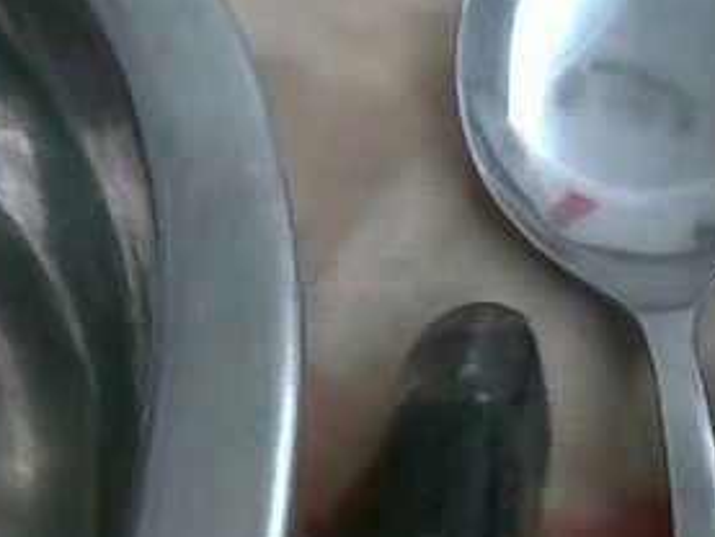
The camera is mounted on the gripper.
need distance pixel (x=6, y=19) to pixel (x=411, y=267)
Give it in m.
0.046 m.
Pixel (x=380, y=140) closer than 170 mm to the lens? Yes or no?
Yes.
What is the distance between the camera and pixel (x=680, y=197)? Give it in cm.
12.1 cm.
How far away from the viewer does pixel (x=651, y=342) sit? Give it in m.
0.101 m.
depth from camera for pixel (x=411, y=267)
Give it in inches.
4.5 in.
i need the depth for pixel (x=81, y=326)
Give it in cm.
11.7 cm.
